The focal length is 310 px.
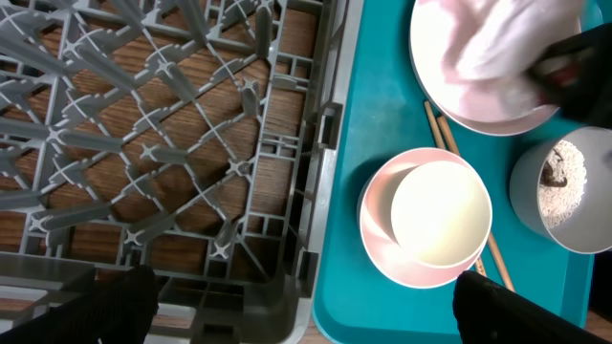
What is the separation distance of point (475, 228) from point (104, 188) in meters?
0.298

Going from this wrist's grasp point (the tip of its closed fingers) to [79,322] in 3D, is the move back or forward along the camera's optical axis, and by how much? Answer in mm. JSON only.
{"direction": "back", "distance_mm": 32}

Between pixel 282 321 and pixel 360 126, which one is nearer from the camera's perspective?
pixel 282 321

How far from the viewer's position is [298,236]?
0.218m

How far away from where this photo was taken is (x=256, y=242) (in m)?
0.276

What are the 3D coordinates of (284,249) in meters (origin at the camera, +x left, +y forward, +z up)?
(0.021, 0.276, -0.068)

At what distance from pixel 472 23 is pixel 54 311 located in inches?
14.98

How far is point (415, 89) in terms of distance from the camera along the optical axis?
30.9cm

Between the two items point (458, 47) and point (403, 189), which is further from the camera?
point (458, 47)

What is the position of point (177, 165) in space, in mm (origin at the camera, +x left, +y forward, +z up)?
(114, 271, 6)

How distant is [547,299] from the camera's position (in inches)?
13.22

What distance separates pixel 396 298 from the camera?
308 mm

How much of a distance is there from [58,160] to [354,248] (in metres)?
0.264

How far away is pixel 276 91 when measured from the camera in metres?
0.283

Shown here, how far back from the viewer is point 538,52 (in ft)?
1.025

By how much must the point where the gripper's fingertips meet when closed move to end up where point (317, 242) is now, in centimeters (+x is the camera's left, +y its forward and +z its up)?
(-0.7, 9.8, -0.9)

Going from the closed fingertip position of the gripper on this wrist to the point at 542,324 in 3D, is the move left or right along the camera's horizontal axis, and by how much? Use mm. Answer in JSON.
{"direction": "right", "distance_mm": 49}

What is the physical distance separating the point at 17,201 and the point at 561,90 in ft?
1.416

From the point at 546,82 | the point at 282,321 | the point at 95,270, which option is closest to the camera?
the point at 282,321

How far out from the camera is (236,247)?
273mm

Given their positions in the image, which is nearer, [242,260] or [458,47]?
[242,260]

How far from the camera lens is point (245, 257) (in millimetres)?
275

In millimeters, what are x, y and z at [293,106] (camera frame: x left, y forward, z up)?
(13, 286, 61)

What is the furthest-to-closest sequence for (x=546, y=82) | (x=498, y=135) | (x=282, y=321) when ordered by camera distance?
(x=498, y=135)
(x=546, y=82)
(x=282, y=321)

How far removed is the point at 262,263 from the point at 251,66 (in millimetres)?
178

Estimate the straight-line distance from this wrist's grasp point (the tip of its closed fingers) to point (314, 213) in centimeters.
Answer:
9.7

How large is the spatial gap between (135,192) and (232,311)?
131mm
